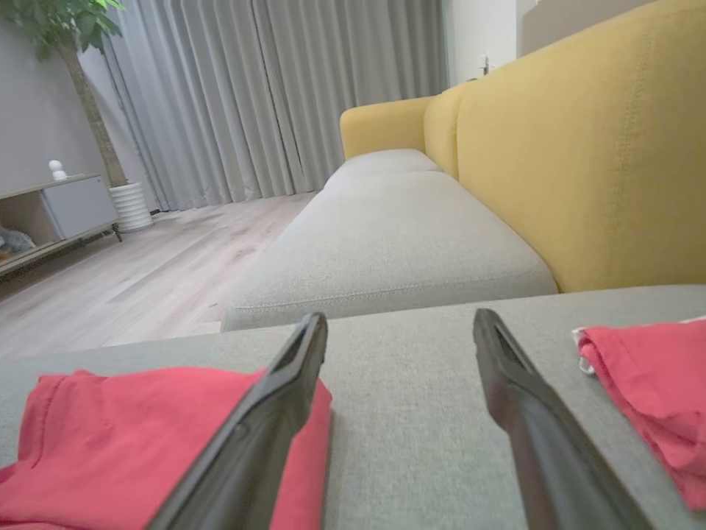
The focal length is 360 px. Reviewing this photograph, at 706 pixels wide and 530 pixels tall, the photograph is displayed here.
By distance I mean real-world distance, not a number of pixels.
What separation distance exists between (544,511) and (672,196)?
0.527m

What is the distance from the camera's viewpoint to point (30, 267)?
2630 millimetres

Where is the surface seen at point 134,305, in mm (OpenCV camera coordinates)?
(-915, 173, 1624)

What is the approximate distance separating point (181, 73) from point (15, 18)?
114.8cm

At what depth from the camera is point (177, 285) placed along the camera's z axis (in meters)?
1.751

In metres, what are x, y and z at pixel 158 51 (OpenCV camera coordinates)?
(-1.667, -1.832, 3.424)

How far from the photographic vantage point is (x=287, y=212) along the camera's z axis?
2.953 m

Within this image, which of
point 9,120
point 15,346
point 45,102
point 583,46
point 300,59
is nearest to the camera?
point 583,46

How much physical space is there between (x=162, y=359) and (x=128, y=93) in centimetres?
398.1

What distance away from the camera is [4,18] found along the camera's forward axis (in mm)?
2566

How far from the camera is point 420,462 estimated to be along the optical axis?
7.90 inches

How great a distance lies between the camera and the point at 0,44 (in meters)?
2.539

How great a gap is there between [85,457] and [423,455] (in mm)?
201

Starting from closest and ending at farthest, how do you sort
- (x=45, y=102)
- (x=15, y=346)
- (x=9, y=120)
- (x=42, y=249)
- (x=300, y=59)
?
1. (x=15, y=346)
2. (x=42, y=249)
3. (x=9, y=120)
4. (x=45, y=102)
5. (x=300, y=59)

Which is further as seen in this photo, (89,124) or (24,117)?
(89,124)

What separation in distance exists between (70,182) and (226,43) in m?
1.770

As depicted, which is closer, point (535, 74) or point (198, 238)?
point (535, 74)

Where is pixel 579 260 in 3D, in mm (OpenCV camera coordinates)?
(342, -9, 514)

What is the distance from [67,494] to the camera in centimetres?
19.1

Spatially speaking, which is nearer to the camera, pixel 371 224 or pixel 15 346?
pixel 371 224

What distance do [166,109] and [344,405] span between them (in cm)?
400.4

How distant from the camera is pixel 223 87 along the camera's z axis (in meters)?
3.483

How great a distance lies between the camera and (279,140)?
3595mm
